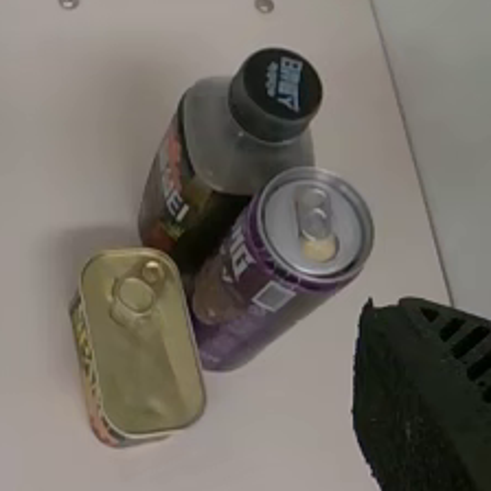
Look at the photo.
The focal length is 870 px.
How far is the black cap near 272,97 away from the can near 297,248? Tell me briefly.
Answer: Best guess: 6.8 cm.
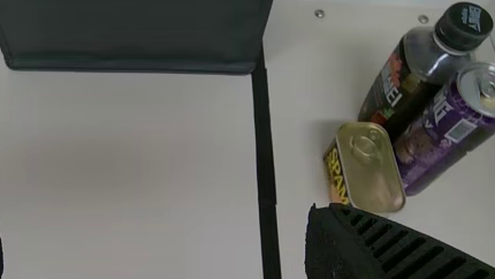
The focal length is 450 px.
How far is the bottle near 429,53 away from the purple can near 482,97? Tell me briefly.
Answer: Best guess: 6.5 cm.
